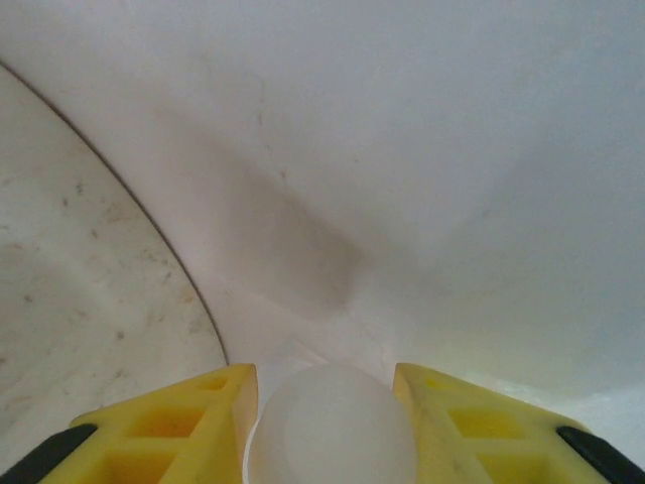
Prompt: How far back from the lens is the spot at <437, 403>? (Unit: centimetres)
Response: 7.1

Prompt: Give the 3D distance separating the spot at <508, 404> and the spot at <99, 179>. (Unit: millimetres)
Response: 117

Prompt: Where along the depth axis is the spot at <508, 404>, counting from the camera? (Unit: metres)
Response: 0.071

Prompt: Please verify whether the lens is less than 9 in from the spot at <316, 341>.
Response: yes

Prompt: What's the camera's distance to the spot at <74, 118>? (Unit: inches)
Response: 4.4

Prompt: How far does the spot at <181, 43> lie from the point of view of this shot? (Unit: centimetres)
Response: 7.6

